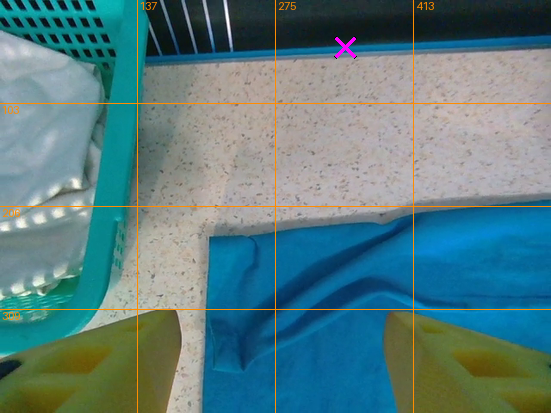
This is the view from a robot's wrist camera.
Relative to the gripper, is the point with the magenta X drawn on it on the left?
no
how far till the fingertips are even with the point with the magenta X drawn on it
Still 12.5 inches.
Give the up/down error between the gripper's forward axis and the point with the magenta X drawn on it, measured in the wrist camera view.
Just 2.4 inches up.
